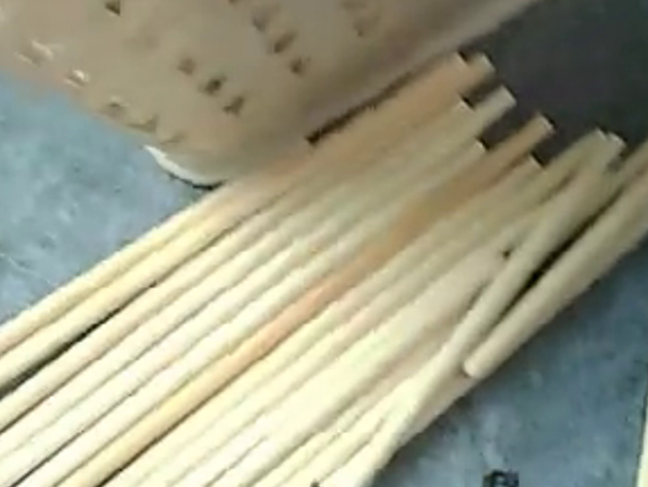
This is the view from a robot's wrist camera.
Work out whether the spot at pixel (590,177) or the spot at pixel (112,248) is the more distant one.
the spot at pixel (112,248)
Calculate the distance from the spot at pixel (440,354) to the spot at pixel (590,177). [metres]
0.051 meters
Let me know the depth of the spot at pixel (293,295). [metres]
0.240 meters
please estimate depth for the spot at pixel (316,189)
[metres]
0.243 meters
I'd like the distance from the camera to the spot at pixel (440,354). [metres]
0.228 meters
